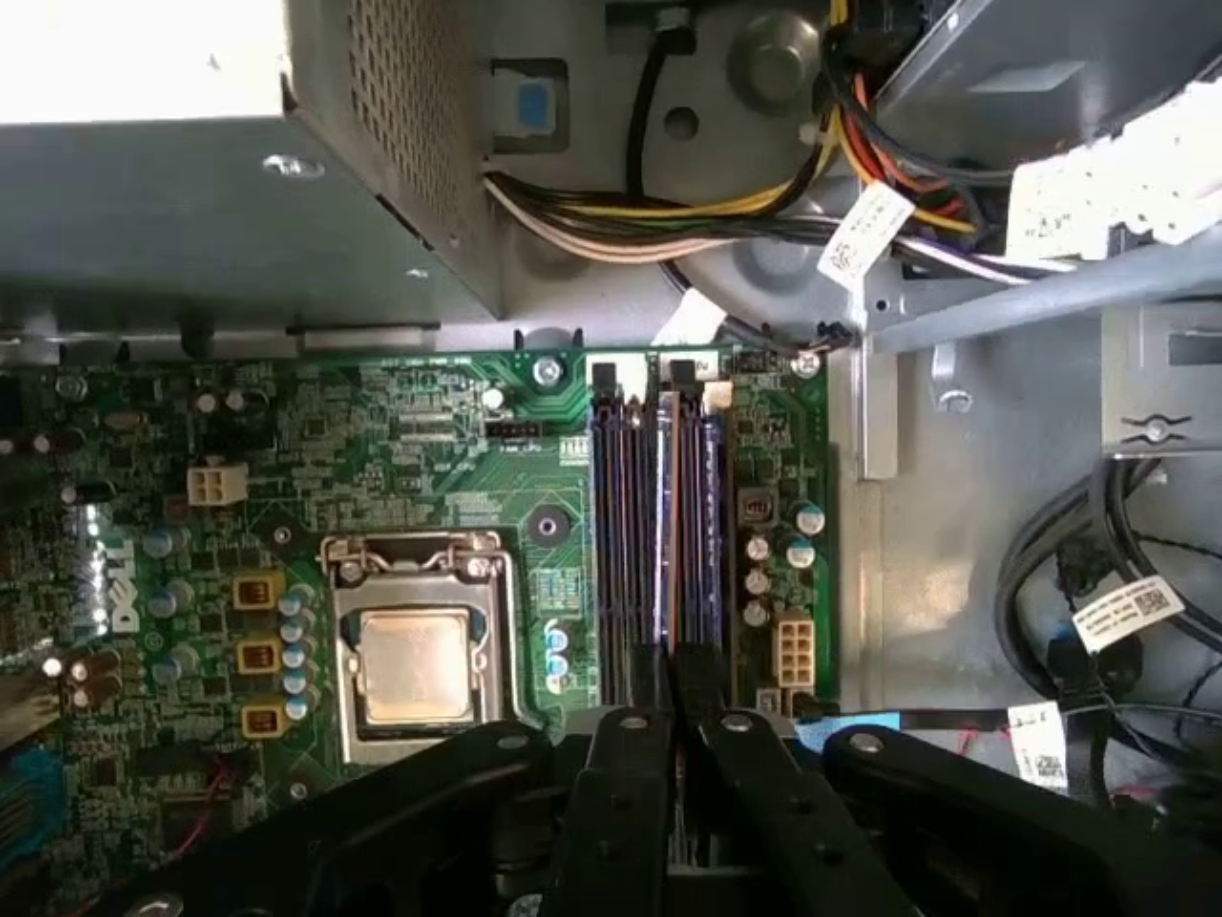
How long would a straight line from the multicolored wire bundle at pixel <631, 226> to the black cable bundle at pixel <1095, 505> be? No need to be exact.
approx. 15 cm
